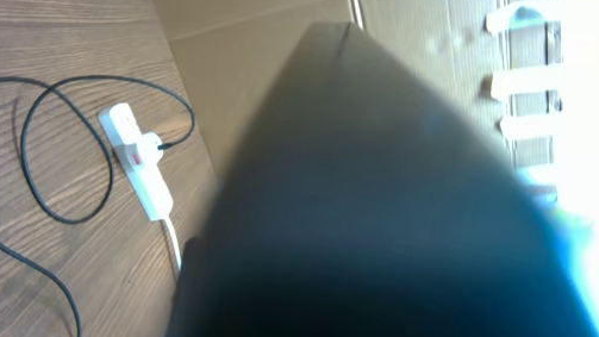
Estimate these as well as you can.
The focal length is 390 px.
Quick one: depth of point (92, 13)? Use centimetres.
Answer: 64.8 cm.
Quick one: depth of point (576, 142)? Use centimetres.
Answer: 91.2 cm.
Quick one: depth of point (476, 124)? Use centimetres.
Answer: 91.5 cm.
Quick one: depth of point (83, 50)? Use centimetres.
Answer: 60.6 cm.
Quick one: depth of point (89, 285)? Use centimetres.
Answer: 50.8 cm.
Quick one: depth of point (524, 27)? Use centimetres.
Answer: 83.0 cm.
